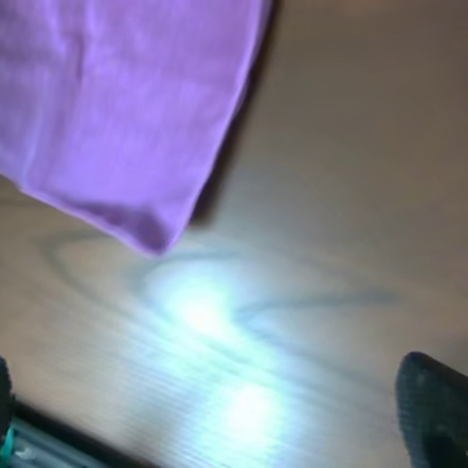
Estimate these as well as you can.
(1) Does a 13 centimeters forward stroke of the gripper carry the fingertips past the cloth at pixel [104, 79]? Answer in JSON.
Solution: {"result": false}
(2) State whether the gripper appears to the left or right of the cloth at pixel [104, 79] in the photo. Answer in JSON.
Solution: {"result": "right"}
